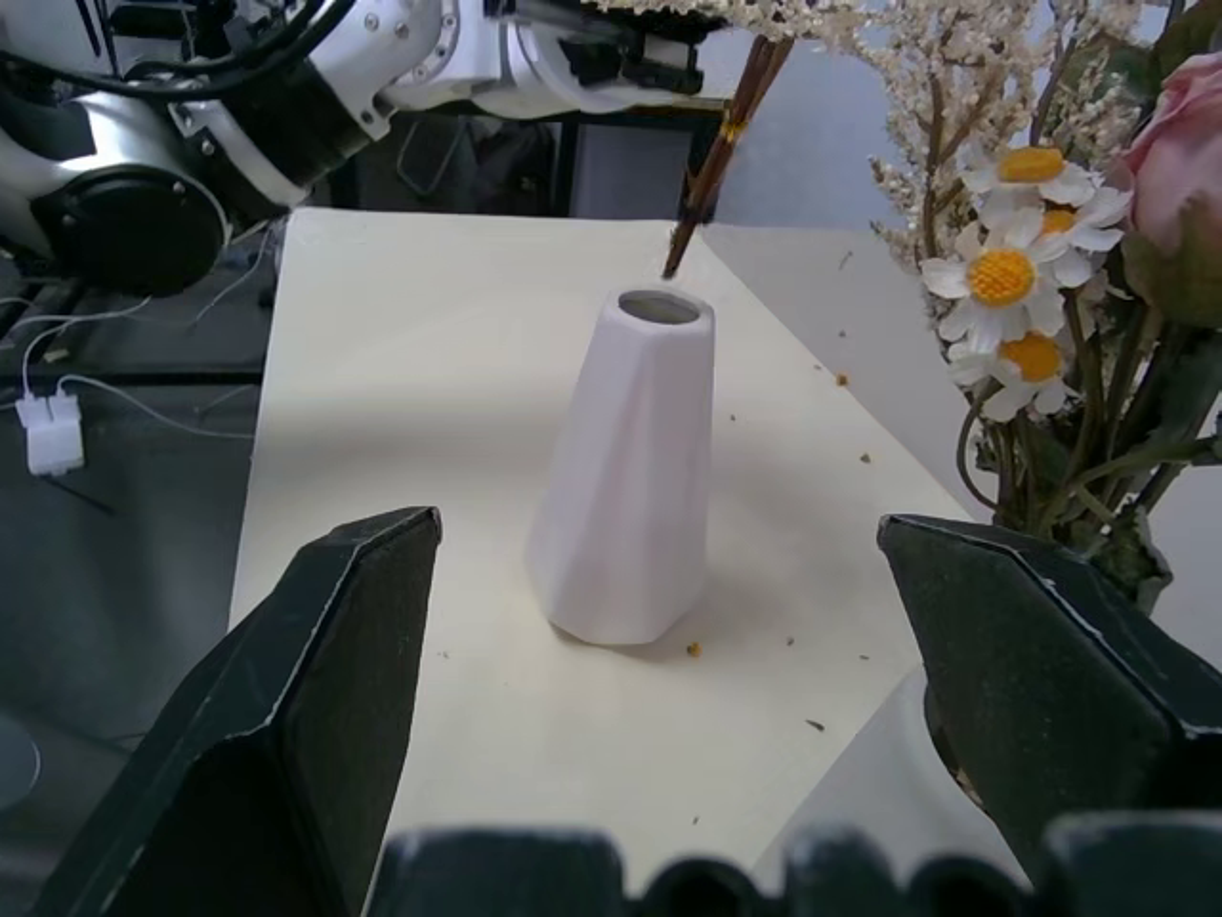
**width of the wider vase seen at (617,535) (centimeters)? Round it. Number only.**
6

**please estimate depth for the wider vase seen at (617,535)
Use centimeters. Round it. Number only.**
29

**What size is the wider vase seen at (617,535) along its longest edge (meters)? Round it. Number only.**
0.15

